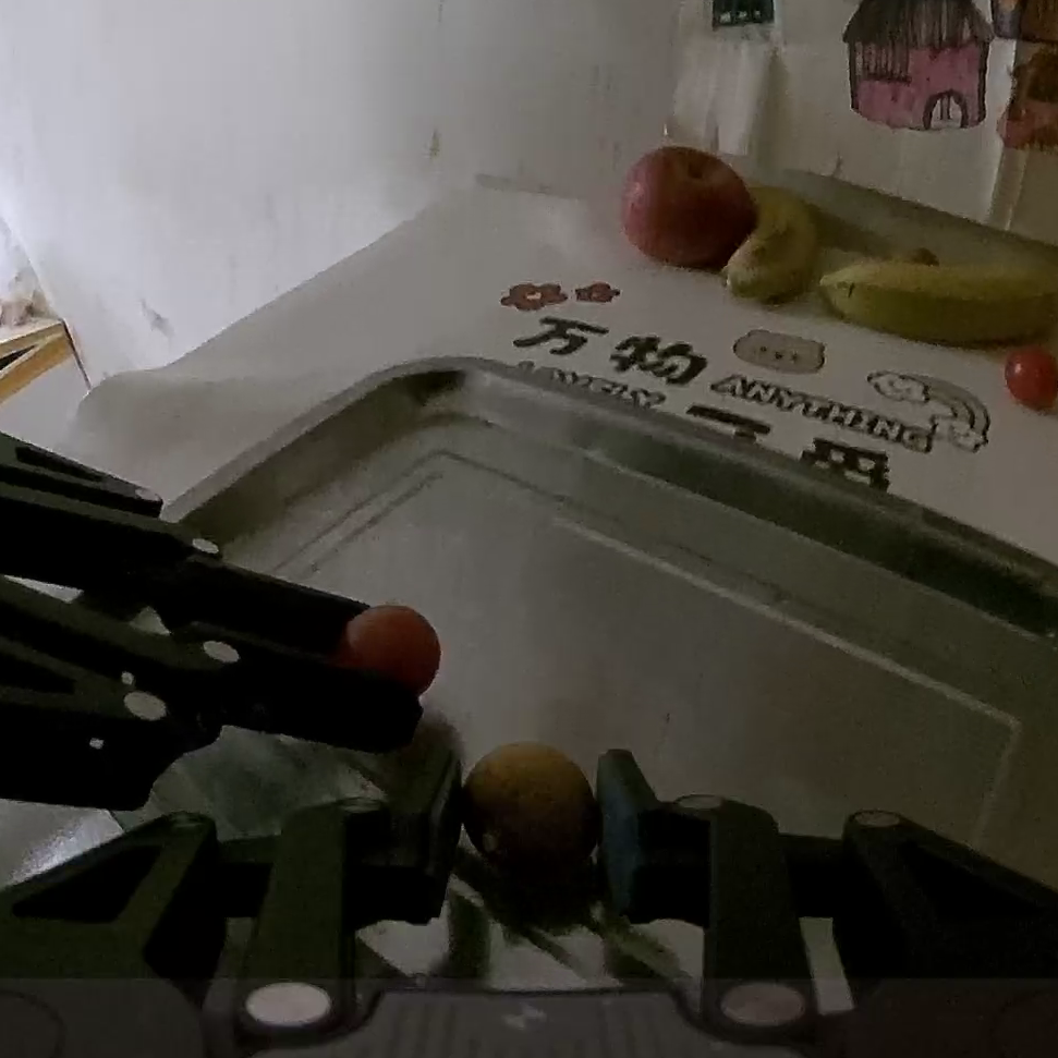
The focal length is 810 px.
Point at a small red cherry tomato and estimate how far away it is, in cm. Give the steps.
Pixel: (394, 643)
Opposite edges: (349, 625), (439, 661)
Span in the image = √((439 − 349)² + (661 − 625)²) = 97 px
True span ≈ 2.3 cm
Depth = focal length × true span / span in the image = 810 × 2.3 / 97 = 19.2 cm
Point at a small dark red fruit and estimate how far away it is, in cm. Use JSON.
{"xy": [1030, 372], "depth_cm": 26.8}
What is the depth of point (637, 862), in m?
0.102
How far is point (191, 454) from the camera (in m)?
0.315
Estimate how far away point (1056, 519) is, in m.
0.232
